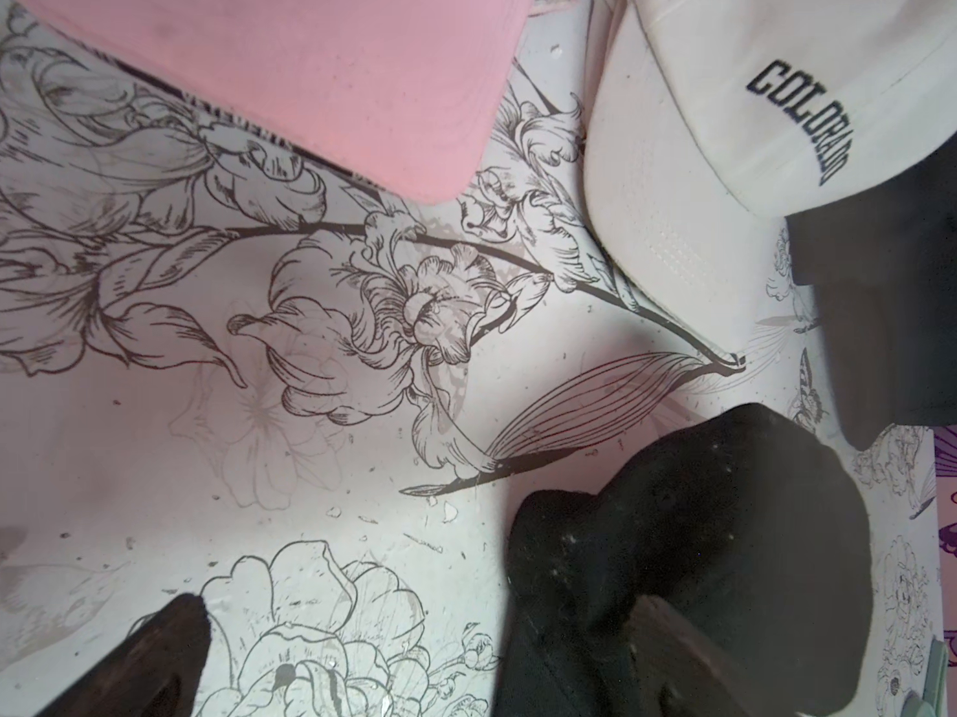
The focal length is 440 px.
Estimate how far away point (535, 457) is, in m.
0.20
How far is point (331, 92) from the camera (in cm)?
10.9
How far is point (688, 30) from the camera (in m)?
0.21
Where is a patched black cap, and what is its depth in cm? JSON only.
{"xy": [728, 524], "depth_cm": 14.7}
